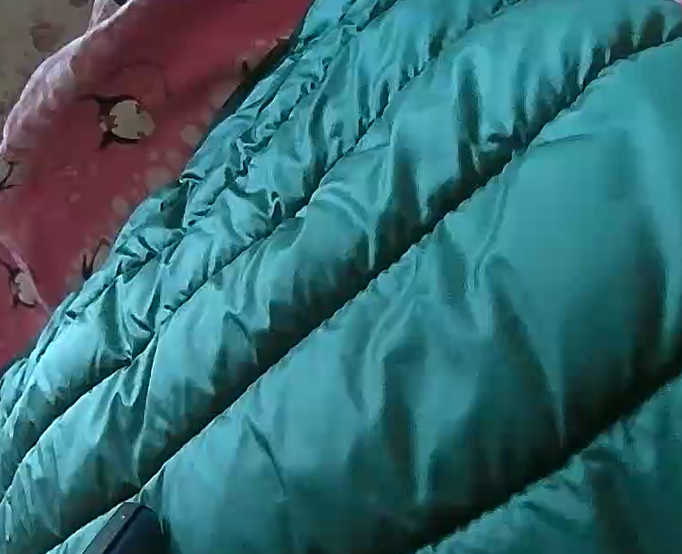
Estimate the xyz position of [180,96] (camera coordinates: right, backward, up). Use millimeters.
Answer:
(-99, -318, 113)

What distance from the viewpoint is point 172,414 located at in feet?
0.381

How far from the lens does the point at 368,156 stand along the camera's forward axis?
109 millimetres

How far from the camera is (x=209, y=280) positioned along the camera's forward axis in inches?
5.18

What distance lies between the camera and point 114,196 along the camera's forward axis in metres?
0.359

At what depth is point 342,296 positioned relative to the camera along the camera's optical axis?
0.100 meters

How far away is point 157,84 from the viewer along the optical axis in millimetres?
319

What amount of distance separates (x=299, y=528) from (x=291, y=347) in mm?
35

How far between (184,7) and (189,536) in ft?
0.951

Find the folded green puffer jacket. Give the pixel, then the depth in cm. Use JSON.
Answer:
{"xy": [469, 301], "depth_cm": 7.5}

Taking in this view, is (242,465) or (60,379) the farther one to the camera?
(60,379)

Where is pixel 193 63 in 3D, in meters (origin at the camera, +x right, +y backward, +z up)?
(-0.089, -0.307, 0.130)

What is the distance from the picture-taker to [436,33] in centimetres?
12.2

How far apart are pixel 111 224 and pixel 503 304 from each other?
351mm

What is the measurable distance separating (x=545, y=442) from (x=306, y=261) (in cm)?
5.7

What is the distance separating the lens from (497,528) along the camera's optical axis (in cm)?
6.5

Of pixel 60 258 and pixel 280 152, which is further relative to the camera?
pixel 60 258

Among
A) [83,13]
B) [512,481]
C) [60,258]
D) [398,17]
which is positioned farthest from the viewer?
[60,258]
